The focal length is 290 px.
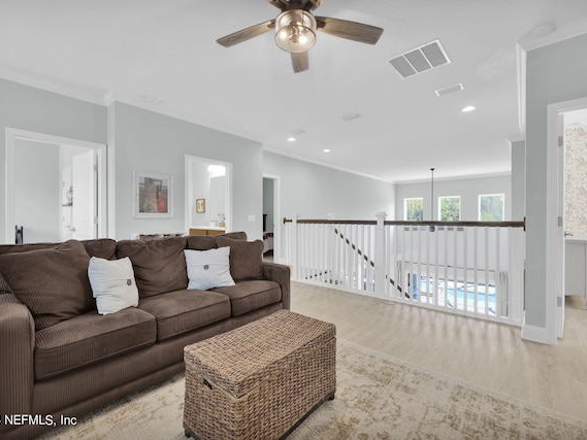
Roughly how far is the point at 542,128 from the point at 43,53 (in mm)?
4687

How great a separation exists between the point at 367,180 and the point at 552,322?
8.20 m

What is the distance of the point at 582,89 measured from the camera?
240 cm

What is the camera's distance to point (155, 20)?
2340 millimetres

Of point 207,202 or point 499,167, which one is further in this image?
point 499,167

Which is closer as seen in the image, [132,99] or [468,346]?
[468,346]

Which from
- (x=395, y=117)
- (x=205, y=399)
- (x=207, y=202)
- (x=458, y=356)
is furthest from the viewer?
(x=207, y=202)

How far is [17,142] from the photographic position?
5293mm

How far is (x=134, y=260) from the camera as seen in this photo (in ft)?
7.68

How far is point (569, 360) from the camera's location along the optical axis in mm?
2271

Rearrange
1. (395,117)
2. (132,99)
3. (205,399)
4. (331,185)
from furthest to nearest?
(331,185) → (395,117) → (132,99) → (205,399)

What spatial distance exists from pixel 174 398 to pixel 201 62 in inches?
117

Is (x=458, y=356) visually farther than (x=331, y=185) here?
No

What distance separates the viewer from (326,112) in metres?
4.35

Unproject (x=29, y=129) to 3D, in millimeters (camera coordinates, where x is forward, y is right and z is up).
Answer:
(3331, -3025, 1041)

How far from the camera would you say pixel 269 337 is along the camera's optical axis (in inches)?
63.8

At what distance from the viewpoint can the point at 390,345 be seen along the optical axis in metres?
2.55

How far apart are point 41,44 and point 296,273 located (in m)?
4.31

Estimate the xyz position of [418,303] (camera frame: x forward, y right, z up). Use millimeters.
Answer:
(3649, 1564, -1045)

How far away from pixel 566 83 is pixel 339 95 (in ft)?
7.13

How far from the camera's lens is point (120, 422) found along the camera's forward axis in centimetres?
158

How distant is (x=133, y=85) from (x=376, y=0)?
113 inches

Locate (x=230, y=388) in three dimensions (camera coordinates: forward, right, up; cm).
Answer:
(124, -27, -72)
